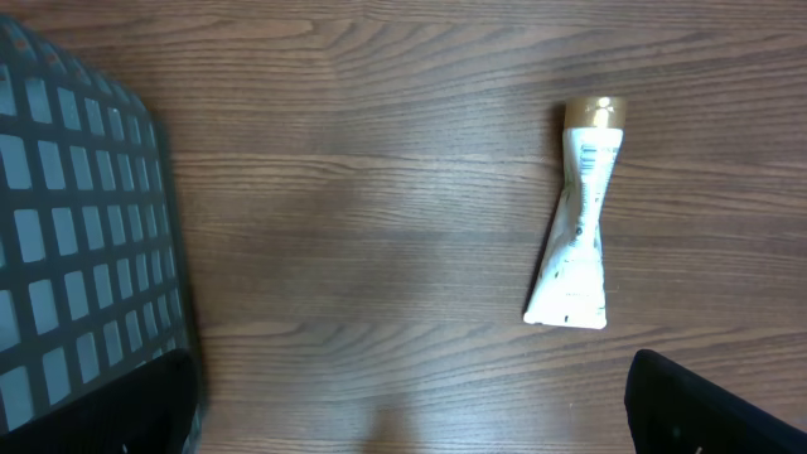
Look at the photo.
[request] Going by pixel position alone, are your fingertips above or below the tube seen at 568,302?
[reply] below
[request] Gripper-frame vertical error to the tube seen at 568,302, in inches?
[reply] down: 6.0 inches
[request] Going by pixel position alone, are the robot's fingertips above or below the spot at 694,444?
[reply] above
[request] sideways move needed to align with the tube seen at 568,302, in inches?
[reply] right: 5.9 inches
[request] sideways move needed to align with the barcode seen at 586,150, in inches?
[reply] right: 5.8 inches
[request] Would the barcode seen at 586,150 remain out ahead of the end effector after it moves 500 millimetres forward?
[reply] no
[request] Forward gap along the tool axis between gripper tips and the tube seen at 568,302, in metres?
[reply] 0.237 metres
